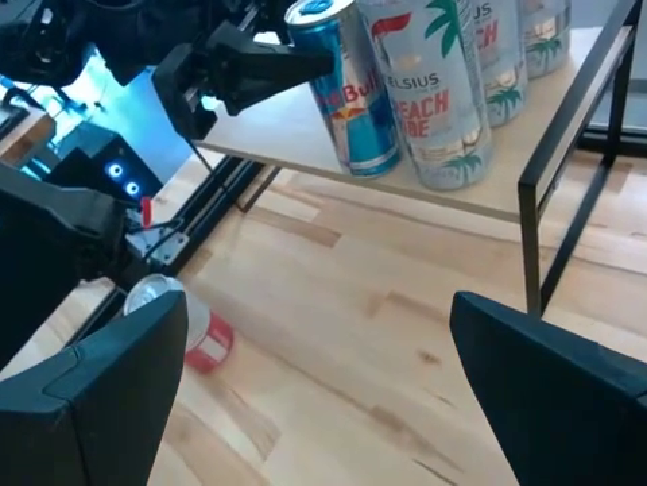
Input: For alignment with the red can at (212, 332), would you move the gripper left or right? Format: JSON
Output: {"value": "left"}
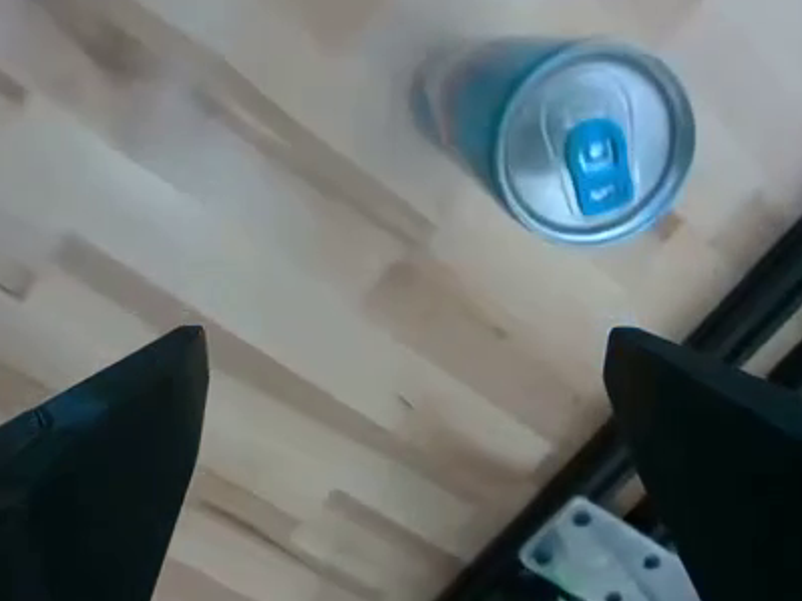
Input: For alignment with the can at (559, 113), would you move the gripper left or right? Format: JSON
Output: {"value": "right"}
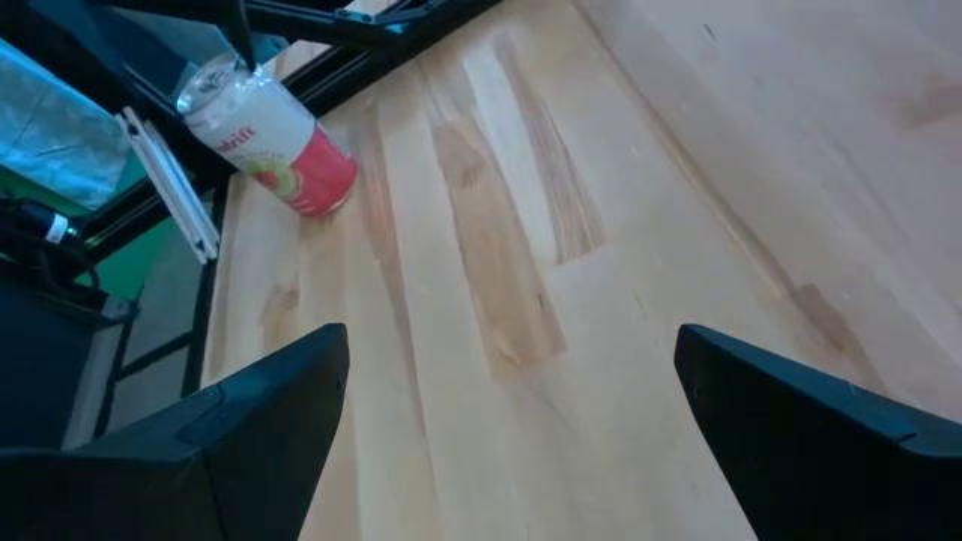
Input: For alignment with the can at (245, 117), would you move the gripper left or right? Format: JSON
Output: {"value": "left"}
